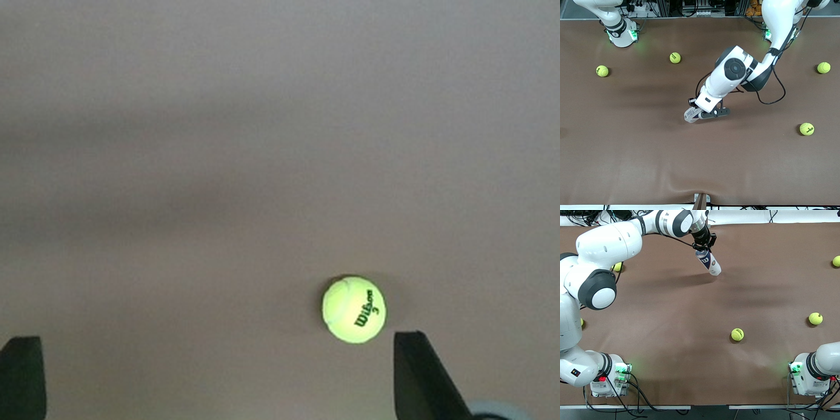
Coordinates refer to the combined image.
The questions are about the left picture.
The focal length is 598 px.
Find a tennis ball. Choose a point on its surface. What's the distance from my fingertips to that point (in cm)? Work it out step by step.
Where the fingertips would meet: pixel (220, 342), depth ≈ 16.4 cm
Tennis ball: pixel (354, 311), depth ≈ 63.0 cm
Ahead = object depth - fingertip depth = 63.0 - 16.4 = 46.6 cm
Right of the fingertips ≈ 11.2 cm
Down from the fingertips ≈ 13.7 cm
Distance = sqrt(ahead^2 + right^2 + down^2) = sqrt(46.6^2 + 11.2^2 + 13.7^2) = 49.8 cm
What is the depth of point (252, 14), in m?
0.62
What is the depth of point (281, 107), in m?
0.64
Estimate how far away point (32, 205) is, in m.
0.67
